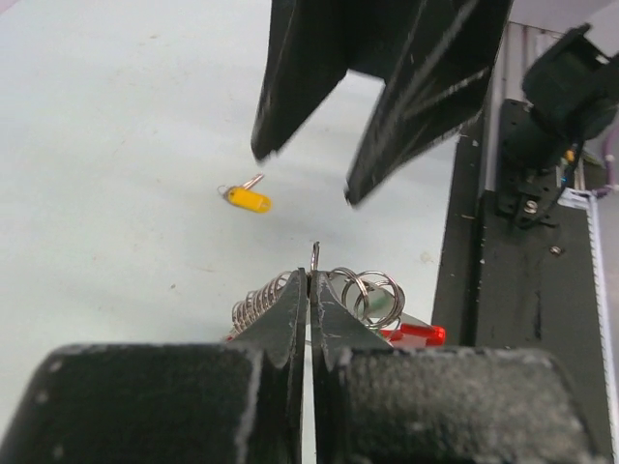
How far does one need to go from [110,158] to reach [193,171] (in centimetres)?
10.0

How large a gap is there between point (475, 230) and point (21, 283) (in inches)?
18.26

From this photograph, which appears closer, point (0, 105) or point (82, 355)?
point (82, 355)

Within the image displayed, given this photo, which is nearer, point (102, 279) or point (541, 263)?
point (102, 279)

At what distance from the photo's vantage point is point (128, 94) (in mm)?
497

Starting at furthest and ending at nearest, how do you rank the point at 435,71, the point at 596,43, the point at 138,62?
1. the point at 138,62
2. the point at 596,43
3. the point at 435,71

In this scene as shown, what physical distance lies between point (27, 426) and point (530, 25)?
0.804m

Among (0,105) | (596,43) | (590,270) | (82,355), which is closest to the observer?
(82,355)

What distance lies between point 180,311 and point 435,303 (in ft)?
0.804

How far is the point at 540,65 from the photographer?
373 mm

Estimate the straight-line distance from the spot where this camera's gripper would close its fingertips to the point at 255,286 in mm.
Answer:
228

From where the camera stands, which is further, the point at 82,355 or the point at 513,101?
the point at 513,101

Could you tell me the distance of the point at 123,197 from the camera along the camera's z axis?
41.2 centimetres

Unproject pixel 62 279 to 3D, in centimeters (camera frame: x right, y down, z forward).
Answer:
(-23.8, 4.3, 35.6)

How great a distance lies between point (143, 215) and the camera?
40.2 centimetres

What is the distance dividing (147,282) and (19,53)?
42.2 cm

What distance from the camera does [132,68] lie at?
1.718ft

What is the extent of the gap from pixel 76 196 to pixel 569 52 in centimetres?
52.0

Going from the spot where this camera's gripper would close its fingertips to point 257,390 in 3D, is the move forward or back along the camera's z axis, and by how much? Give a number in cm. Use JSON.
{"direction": "back", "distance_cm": 11.4}

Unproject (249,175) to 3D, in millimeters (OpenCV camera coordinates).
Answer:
(-74, -69, 439)

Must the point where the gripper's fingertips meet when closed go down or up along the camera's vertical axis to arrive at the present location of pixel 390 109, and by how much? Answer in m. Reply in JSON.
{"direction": "up", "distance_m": 0.065}

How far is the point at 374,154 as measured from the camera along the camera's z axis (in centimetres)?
14.9

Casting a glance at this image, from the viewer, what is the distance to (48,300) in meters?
0.345

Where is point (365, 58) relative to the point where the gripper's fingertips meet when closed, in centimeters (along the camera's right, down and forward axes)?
(3.0, -11.2, 5.1)

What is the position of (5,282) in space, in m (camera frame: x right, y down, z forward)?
(-0.288, 0.045, 0.350)

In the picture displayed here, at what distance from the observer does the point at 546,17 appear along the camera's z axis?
616 millimetres

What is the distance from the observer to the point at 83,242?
0.380 metres
